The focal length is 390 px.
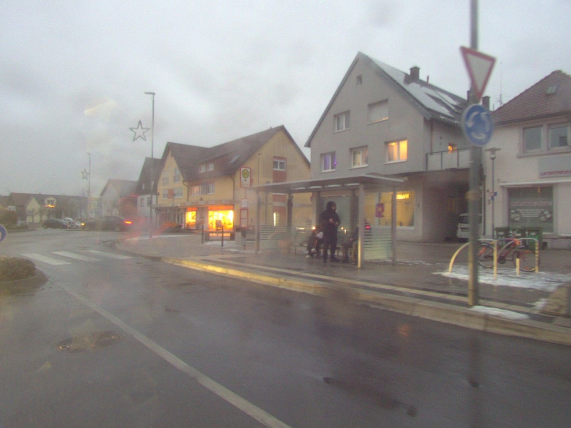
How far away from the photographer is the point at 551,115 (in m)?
18.7

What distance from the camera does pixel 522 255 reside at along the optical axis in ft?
29.4

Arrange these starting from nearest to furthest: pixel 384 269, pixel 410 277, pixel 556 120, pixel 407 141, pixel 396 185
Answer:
pixel 410 277 < pixel 384 269 < pixel 396 185 < pixel 556 120 < pixel 407 141

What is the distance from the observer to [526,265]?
32.5 ft

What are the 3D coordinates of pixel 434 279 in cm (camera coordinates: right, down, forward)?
(302, 129, 793)

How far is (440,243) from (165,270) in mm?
17354

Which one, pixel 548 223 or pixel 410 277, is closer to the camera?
pixel 410 277

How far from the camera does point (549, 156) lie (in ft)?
62.1

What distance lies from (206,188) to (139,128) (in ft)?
81.0

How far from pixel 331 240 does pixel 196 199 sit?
3972 centimetres

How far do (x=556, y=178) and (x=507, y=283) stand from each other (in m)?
14.4

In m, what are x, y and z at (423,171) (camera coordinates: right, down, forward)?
(8.07, -2.46, 22.90)

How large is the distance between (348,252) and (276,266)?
232 centimetres

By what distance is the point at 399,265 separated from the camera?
35.4 ft

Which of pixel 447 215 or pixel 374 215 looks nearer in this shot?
pixel 374 215

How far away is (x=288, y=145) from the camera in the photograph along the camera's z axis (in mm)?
46205

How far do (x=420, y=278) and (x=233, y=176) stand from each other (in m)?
35.2

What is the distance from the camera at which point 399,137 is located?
79.6 feet

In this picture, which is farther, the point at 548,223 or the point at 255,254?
the point at 548,223

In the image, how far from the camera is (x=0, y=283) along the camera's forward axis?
792 centimetres

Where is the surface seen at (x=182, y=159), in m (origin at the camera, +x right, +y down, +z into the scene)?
(-14.60, -7.54, 53.90)

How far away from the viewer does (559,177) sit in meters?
18.6

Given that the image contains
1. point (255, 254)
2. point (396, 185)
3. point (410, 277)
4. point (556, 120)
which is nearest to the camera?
point (410, 277)
